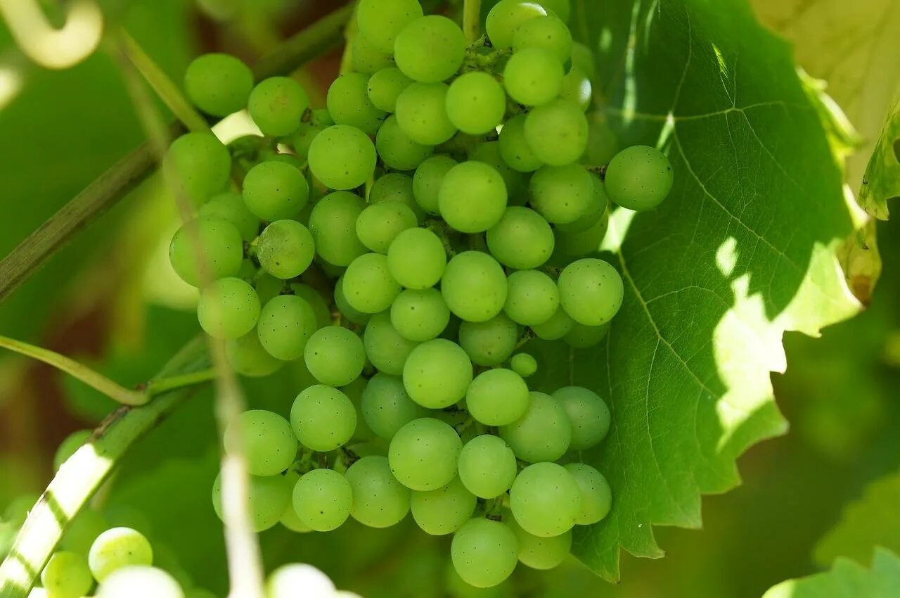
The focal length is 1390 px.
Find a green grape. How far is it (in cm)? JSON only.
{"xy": [545, 500], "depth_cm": 24.8}
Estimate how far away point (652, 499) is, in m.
0.263
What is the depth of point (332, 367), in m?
0.259
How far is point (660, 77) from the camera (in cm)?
29.3
